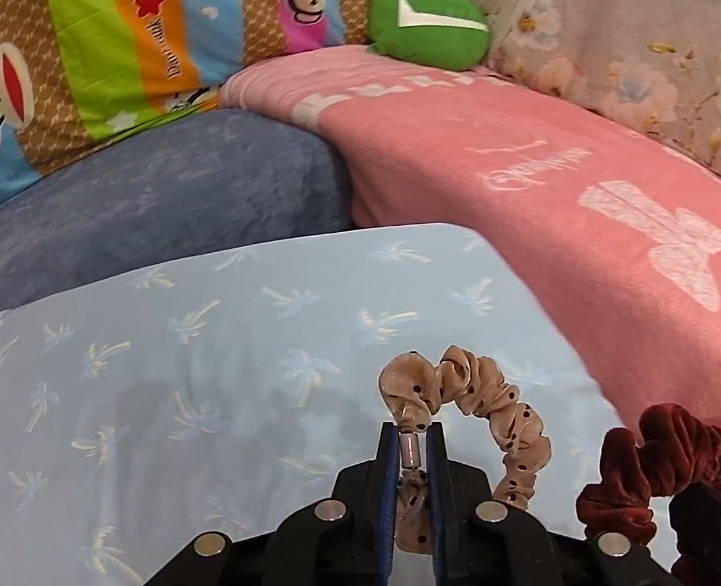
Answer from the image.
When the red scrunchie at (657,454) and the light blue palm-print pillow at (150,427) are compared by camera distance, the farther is the light blue palm-print pillow.
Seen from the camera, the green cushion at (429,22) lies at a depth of 90.2 centimeters.
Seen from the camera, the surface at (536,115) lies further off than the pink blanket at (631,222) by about 28.3 centimeters.
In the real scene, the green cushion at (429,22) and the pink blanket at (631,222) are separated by 85.1 centimeters, point to point.
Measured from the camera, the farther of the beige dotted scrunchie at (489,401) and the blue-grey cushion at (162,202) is the blue-grey cushion.
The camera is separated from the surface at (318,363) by 29.4 centimeters.
